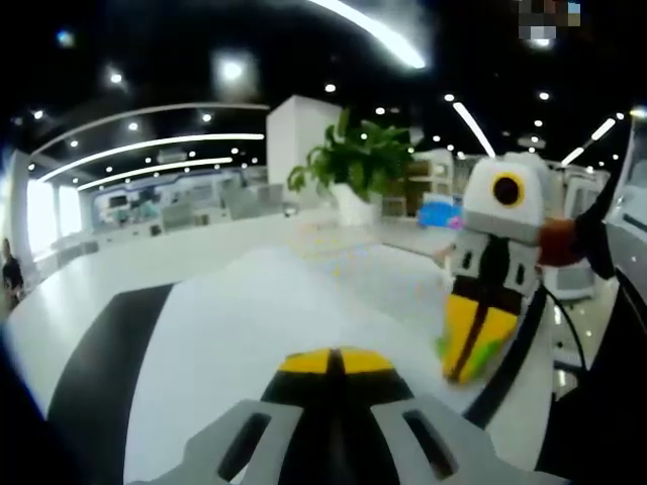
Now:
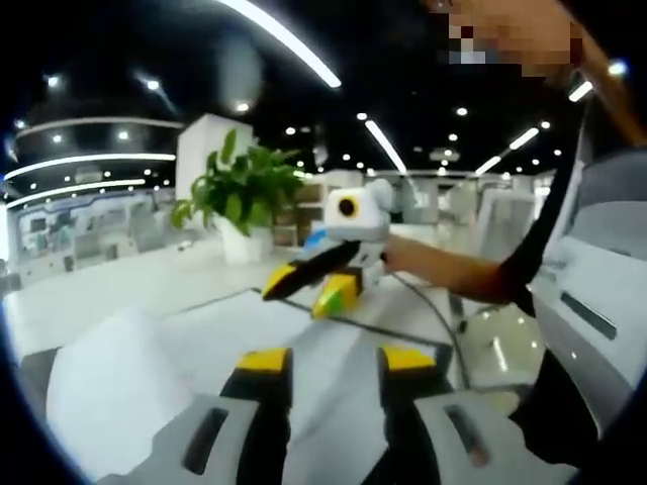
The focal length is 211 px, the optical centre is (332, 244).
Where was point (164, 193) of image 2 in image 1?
[252, 171]
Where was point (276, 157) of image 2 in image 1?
[390, 132]
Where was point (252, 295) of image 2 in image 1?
[382, 246]
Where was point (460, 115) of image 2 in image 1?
[543, 100]
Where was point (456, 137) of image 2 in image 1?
[541, 123]
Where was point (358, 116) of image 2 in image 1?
[445, 97]
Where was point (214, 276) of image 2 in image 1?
[336, 234]
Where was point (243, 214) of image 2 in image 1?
[365, 181]
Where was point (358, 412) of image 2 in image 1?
hidden
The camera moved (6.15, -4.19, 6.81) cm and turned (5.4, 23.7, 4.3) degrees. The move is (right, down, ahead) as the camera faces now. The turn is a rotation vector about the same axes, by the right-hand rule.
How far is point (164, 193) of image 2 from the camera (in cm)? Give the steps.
Match in image 1: (252, 171)
Lens distortion: too large to triangulate
Depth ≈ 386.6 cm
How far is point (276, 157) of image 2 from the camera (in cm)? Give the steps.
Match in image 1: (390, 132)
Lens distortion: too large to triangulate
Depth ≈ 51.3 cm
